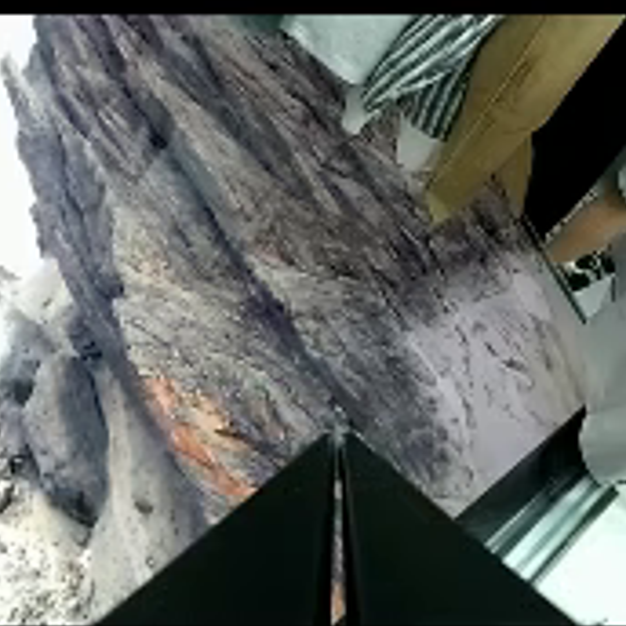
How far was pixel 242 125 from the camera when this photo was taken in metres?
0.958

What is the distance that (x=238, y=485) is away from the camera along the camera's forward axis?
719 mm

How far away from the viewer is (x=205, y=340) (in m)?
0.780

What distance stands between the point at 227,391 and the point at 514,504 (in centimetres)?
35.1

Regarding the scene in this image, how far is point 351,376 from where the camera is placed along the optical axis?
858 mm

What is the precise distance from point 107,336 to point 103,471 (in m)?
0.119

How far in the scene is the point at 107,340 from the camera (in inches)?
28.48

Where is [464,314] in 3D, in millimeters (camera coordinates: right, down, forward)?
(177, 2, 1025)

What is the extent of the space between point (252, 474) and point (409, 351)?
0.270 m

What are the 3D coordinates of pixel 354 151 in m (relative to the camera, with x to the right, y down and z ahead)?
(0.051, -0.196, 1.059)

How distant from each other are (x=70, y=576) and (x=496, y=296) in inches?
25.74

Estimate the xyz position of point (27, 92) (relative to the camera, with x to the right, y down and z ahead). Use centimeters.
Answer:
(-26.1, -20.1, 80.2)

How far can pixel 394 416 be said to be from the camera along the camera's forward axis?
2.827ft

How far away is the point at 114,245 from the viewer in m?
0.777

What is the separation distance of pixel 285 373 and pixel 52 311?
22.0 centimetres

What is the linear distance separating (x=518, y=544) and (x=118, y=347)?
1.501 ft

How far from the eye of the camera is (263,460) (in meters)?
0.746

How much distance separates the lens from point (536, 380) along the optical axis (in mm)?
1043
